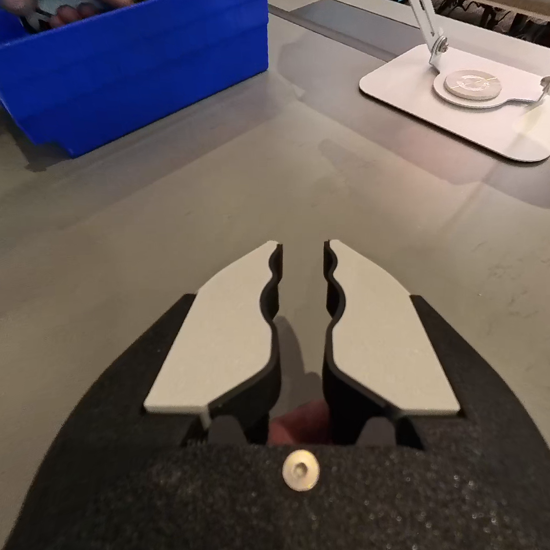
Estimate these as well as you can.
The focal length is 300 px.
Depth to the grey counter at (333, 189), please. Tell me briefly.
The z-distance from the camera to the grey counter at (333, 189) is 10.5in.
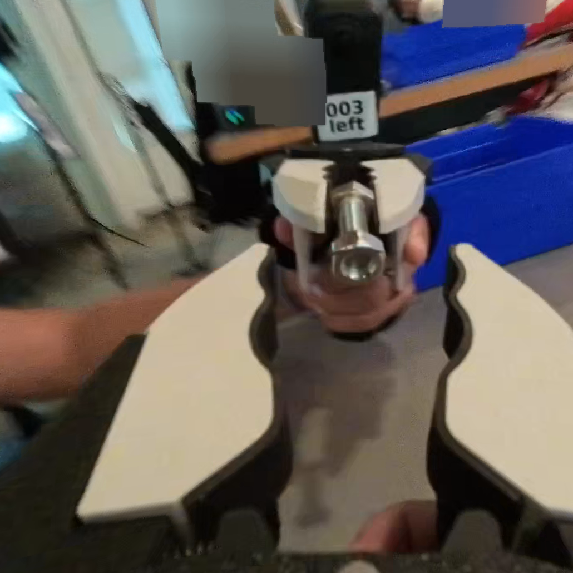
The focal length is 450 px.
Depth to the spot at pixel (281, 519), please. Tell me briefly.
The z-distance from the camera to the spot at pixel (281, 519) is 10.0in.
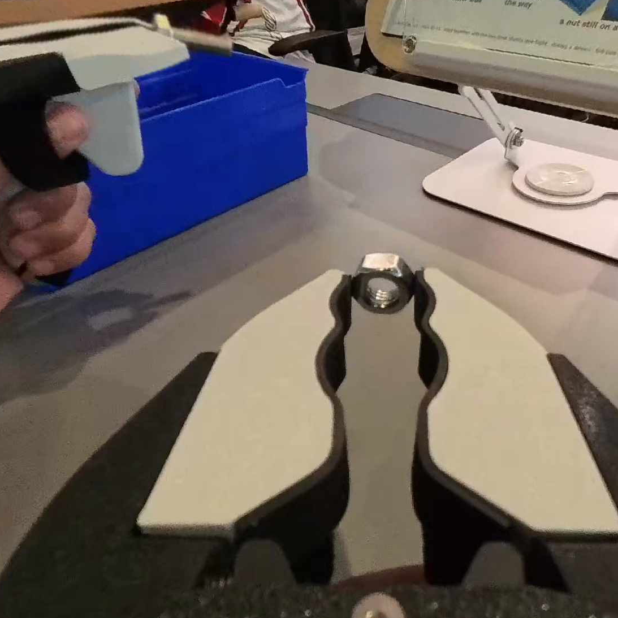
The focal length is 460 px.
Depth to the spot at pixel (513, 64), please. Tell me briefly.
The z-distance from the camera to the spot at pixel (513, 64) is 10.9in.
